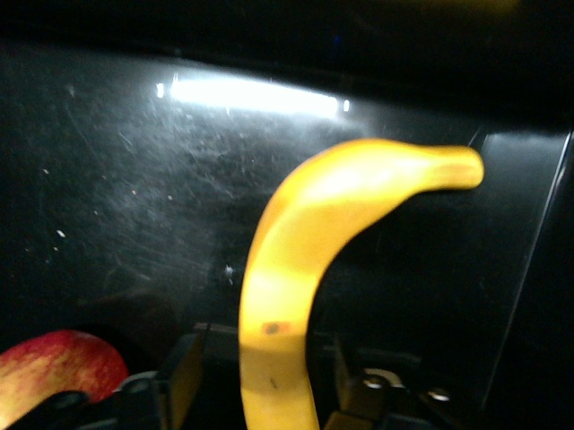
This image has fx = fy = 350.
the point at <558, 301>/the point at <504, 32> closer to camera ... the point at <504, 32>
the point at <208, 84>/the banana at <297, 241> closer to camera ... the banana at <297, 241>
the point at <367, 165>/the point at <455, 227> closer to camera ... the point at <367, 165>
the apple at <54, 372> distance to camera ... 156 mm
